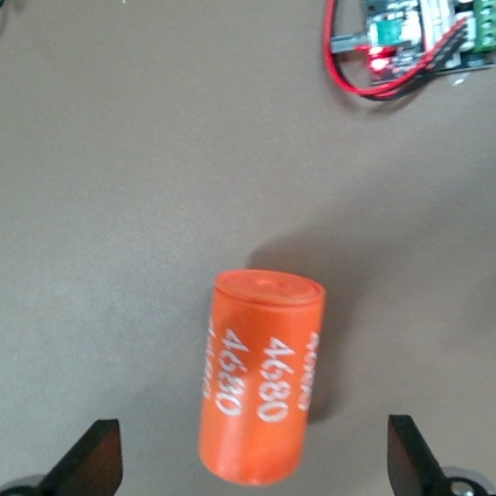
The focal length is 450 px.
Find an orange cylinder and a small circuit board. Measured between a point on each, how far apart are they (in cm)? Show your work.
Orange cylinder: pixel (264, 322), depth ≈ 17.3 cm
Small circuit board: pixel (407, 16), depth ≈ 17.8 cm
Difference across the image ≈ 13.2 cm
Depth difference = 17.8 - 17.3 = 0.5 cm
Total distance = √(difference across the image² + depth difference²) = √(13.2² + 0.5²) = 13.2 cm
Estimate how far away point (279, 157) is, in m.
0.201
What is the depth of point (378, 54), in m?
0.181
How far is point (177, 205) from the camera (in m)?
0.210
